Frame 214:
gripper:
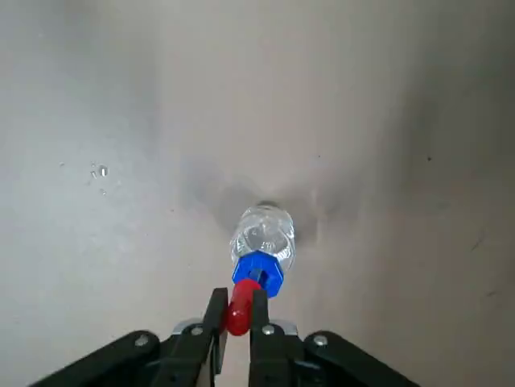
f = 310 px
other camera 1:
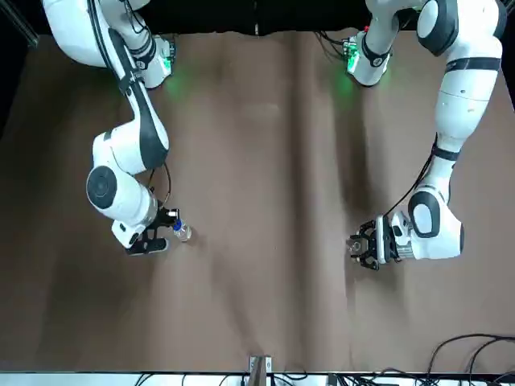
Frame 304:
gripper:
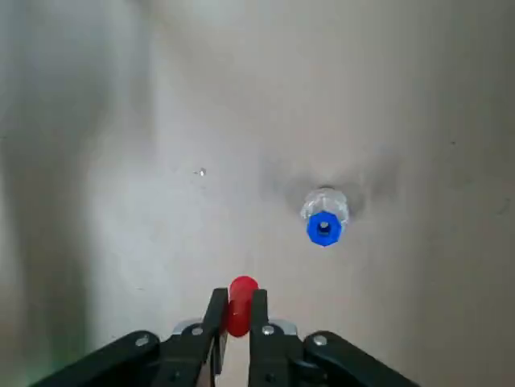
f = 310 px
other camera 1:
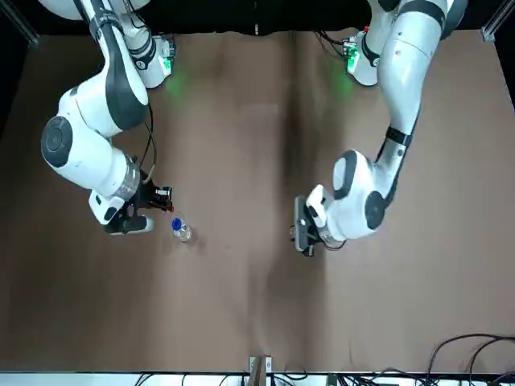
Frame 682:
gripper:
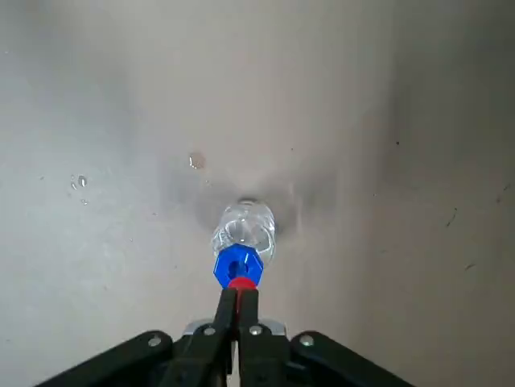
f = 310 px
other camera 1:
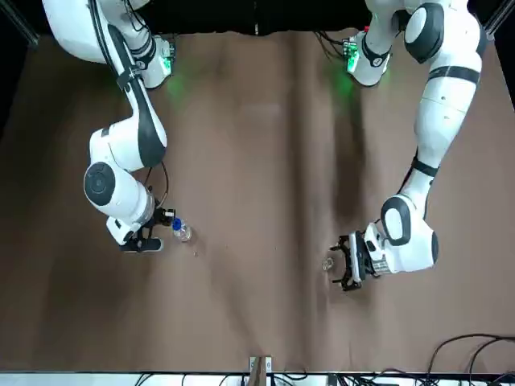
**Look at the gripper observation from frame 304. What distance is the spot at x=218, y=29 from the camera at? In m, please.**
About 0.411 m

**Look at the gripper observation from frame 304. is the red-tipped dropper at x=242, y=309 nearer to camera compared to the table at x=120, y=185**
Yes

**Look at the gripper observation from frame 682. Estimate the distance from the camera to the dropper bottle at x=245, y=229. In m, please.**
About 0.263 m

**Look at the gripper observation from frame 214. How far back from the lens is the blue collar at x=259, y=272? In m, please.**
About 0.215 m

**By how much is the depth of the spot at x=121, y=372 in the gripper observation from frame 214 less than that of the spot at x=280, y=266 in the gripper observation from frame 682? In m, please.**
0.244 m

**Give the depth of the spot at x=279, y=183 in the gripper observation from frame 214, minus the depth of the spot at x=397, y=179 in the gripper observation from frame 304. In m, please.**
-0.083 m

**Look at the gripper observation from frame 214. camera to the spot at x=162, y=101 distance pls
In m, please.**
About 0.301 m

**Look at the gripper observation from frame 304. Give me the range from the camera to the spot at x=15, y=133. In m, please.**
About 0.520 m

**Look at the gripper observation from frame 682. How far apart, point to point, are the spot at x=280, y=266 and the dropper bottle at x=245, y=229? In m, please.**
About 0.095 m

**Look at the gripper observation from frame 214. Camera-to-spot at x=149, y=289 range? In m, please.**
About 0.348 m

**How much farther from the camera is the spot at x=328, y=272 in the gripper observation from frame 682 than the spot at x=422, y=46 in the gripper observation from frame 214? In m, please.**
0.067 m

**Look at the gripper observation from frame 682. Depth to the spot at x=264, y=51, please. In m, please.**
About 0.289 m

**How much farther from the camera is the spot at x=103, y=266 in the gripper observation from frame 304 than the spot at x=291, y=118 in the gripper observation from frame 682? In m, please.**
0.222 m

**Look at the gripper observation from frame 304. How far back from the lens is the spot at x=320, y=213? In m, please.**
About 0.322 m

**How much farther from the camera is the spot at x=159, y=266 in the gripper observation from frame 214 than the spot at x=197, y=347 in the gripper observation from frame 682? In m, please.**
0.242 m

